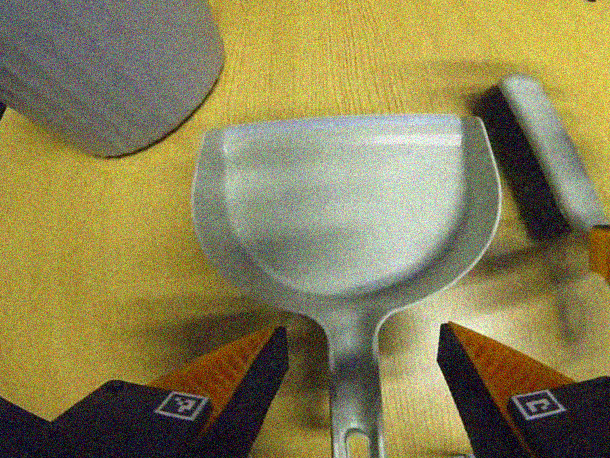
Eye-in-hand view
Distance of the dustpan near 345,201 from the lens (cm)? 22.3 cm
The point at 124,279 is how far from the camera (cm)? 23.9 cm
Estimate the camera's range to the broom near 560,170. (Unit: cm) 15.7 cm
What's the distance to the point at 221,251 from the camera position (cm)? 20.4 cm
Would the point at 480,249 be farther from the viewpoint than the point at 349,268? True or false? False
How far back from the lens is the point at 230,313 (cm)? 22.1 cm
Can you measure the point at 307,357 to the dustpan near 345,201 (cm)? 12.2 cm
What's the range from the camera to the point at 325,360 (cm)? 20.5 cm
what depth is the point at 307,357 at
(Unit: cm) 20.7 cm
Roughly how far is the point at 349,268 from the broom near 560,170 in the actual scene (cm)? 15.4 cm
